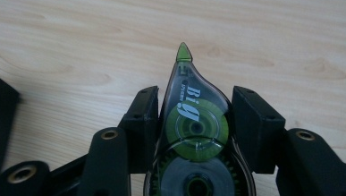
How far off is the green tape roller at x=194, y=124 from the point at x=198, y=19? -> Straight-line distance, the point at x=198, y=19 to the green tape roller at x=194, y=124: 18 cm.
Does the point at x=198, y=19 sit beyond the 9 cm mark from the camera? -> yes
quick check: the point at x=85, y=106 or the green tape roller at x=194, y=124 closer to cam? -> Of the point at x=85, y=106 and the green tape roller at x=194, y=124, the lower depth value goes to the green tape roller at x=194, y=124.
Is the point at x=317, y=100 further away from the camera than the point at x=219, y=129? -> yes
